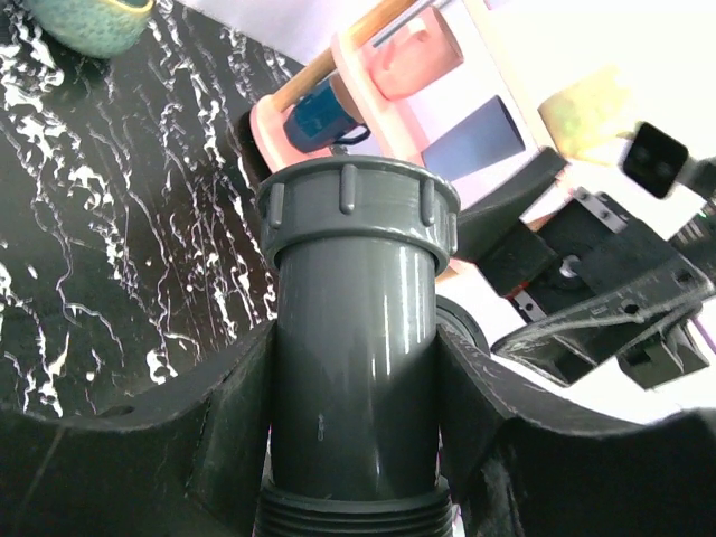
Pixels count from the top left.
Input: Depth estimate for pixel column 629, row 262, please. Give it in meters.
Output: 0.270 meters.
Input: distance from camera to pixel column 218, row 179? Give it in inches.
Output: Depth: 22.3 inches.
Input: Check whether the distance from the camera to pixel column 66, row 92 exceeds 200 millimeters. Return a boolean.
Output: True
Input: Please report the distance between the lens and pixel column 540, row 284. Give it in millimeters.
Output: The depth is 314 millimeters.
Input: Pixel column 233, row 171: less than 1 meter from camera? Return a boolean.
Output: True
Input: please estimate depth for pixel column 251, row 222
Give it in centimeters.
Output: Looks like 58.5 centimeters.
